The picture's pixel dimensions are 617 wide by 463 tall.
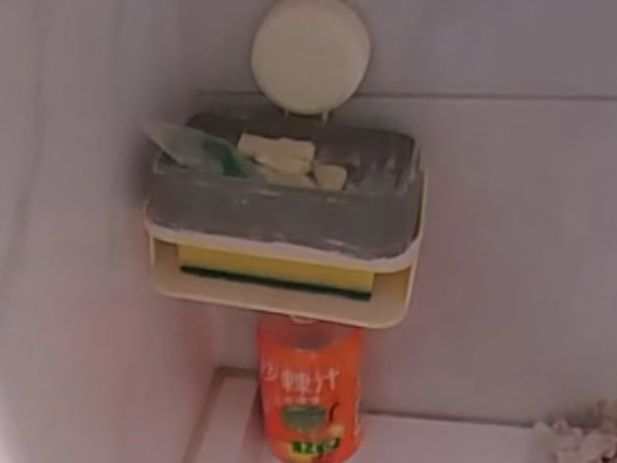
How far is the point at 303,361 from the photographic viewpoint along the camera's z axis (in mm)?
488

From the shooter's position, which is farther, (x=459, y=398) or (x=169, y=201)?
(x=459, y=398)

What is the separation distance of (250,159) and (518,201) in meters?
0.147

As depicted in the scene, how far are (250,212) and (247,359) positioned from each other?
0.697 feet

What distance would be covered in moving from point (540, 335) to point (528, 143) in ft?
0.423

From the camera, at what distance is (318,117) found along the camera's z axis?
1.450 feet

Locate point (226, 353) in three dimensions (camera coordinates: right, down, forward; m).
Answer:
(-0.054, 0.079, 0.577)

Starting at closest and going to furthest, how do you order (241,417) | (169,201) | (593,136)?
(169,201) → (593,136) → (241,417)

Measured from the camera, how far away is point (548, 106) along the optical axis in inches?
17.51

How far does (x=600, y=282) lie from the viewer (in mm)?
511

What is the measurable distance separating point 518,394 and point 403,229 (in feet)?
0.685

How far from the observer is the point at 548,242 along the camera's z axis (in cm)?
50.2

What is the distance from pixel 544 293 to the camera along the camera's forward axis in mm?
520

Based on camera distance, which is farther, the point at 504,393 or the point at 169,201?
the point at 504,393

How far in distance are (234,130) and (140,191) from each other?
2.42 inches

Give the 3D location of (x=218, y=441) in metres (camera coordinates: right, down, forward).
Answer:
(-0.060, 0.141, 0.591)

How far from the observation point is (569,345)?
532 millimetres

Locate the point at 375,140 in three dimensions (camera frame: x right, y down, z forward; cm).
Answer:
(3.2, -4.4, 44.4)

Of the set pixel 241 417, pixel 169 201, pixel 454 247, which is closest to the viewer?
pixel 169 201

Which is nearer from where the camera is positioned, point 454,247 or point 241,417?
point 454,247

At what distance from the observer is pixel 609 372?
1.750 ft

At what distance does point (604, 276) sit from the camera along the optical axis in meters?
0.508
